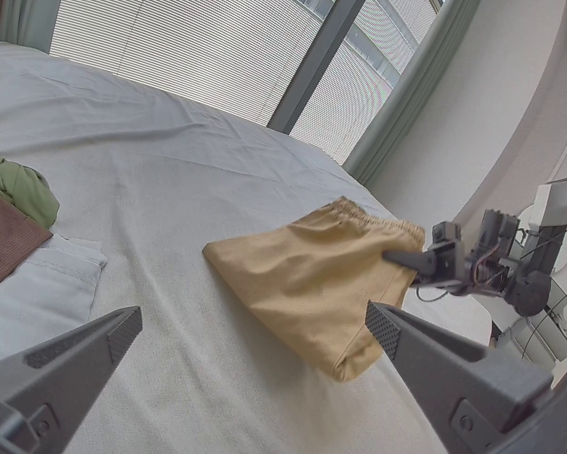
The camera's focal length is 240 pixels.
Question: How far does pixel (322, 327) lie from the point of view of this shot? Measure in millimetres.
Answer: 251

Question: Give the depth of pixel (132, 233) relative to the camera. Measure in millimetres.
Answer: 298

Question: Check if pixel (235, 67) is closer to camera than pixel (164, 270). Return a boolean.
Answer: False

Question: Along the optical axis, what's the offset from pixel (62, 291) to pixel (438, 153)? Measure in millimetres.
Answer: 1620

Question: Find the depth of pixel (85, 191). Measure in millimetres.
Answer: 288

